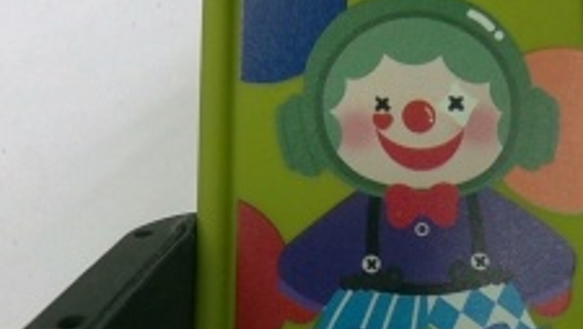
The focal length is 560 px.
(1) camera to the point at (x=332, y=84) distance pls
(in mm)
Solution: 97 mm
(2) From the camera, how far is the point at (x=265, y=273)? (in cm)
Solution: 9.1 cm
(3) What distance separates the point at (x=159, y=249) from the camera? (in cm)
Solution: 8.3 cm
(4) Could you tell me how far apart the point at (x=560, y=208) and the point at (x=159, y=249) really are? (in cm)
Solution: 6.3 cm
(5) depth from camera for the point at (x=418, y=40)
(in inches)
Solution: 3.8 in
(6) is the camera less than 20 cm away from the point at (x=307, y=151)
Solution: yes
